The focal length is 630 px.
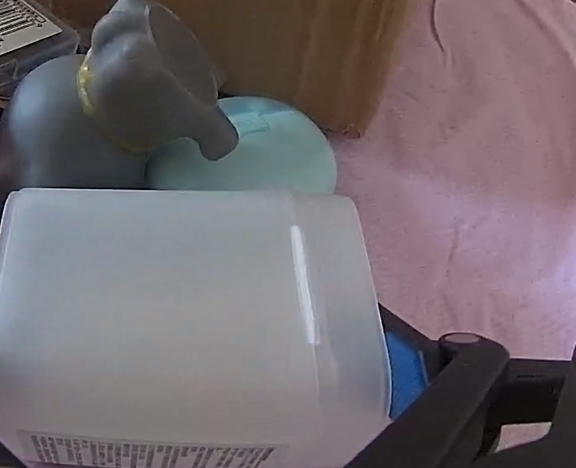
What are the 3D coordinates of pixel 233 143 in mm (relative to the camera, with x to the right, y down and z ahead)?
(-14, -24, 164)

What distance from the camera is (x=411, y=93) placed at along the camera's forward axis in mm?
251

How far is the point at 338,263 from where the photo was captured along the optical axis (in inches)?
4.84

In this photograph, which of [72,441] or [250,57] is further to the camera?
[250,57]

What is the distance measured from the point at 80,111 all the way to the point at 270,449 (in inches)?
3.92

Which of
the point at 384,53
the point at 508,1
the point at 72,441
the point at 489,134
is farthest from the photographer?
the point at 508,1

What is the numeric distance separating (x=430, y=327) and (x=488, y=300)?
0.078 feet

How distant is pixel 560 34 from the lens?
0.307 meters

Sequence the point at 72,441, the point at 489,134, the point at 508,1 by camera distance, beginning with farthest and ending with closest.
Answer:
1. the point at 508,1
2. the point at 489,134
3. the point at 72,441

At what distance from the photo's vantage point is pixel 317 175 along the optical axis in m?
0.188

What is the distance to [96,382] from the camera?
0.102m

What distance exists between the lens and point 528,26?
0.307 m

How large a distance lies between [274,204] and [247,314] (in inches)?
1.07

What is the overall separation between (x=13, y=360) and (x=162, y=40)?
0.086m

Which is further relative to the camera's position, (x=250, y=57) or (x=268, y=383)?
(x=250, y=57)

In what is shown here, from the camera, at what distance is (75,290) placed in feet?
0.364

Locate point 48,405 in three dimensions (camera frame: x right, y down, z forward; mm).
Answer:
(-39, 30, 98)

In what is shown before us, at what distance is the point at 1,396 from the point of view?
0.097 metres

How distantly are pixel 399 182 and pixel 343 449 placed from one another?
0.127 meters

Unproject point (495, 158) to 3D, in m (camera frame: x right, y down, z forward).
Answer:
(0.082, -0.027, 0.235)

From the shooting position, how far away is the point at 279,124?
7.59 inches

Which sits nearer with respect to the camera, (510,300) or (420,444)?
(420,444)

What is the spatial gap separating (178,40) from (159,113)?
0.020 m
